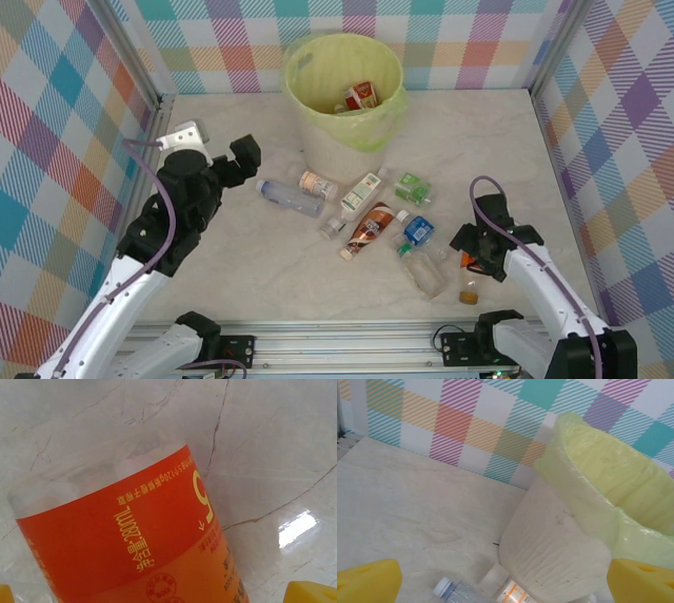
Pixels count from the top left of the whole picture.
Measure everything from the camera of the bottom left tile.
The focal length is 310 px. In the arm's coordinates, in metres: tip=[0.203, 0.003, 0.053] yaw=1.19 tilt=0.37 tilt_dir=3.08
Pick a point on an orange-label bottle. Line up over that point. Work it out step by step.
Orange-label bottle: at (139, 560)
Going straight down, the gripper lands at: (147, 598)
Gap right in the picture ≈ 0.000 m
Gap up in the picture ≈ 0.017 m
Picture right, in the arm's axes = (cos(yaw), sin(yaw)) = (cos(1.19), sin(1.19)) = (0.372, 0.928)
Picture up, in the arm's axes = (-sin(yaw), cos(yaw)) = (-0.928, 0.372)
Move = gap right × picture right + gap up × picture up = 0.000 × (0.372, 0.928) + 0.017 × (-0.928, 0.372) = (-0.016, 0.006) m
Target = tip + move = (0.203, 0.003) + (-0.016, 0.006) = (0.187, 0.009) m
Length of the move = √((-0.016)² + 0.006²) = 0.017 m
Lined up to begin with (within 0.02 m)? 0.017 < 0.02, so yes
